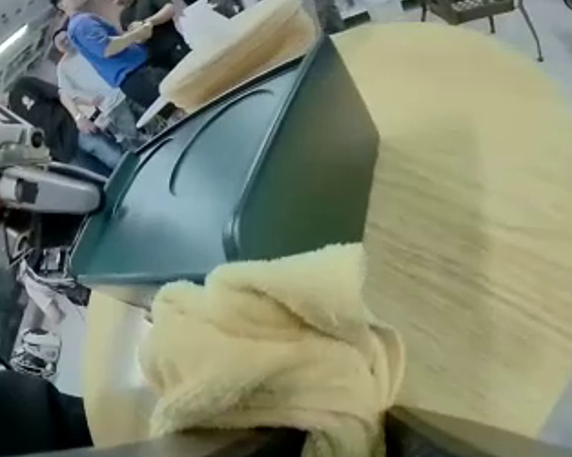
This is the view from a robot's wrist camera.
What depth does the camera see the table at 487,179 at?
0.132 meters
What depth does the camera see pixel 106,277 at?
0.182 meters
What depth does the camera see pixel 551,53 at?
1.009 meters
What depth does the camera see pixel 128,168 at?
0.277 meters
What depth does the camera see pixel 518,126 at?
0.134 meters
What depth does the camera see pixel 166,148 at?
0.228 meters
